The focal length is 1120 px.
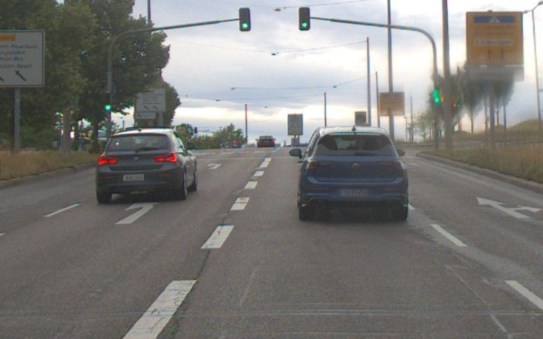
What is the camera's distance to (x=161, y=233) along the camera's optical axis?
54.4 ft

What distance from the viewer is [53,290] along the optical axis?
11.1 meters

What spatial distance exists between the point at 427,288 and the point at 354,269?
57.2 inches

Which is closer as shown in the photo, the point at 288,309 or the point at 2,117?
the point at 288,309

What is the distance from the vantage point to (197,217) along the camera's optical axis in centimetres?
1915

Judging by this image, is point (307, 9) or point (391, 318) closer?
point (391, 318)

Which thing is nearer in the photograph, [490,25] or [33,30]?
[490,25]

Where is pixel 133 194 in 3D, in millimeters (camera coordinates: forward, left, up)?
(21807, 2605, -441)

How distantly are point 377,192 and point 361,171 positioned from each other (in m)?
0.37

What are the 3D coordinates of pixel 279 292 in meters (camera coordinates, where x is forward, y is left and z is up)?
(10.45, -0.08, -1.07)

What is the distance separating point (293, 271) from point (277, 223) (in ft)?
18.6

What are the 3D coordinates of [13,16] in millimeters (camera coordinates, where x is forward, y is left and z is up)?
(43244, 9654, 5512)

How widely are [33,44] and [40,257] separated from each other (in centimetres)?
2524

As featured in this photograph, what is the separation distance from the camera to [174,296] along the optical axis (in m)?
10.3

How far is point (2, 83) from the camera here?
125 ft

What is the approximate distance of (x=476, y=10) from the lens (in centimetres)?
3856

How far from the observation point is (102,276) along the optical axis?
11934 millimetres

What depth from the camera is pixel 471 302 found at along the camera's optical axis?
964cm

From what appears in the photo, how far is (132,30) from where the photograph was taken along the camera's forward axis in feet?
199

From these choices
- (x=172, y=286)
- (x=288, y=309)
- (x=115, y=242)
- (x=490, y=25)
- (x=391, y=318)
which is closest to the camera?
(x=391, y=318)

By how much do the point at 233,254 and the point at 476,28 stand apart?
2695 centimetres

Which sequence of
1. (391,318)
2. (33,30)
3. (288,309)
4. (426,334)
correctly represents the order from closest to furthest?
(426,334), (391,318), (288,309), (33,30)

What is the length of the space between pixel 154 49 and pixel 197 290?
168 ft
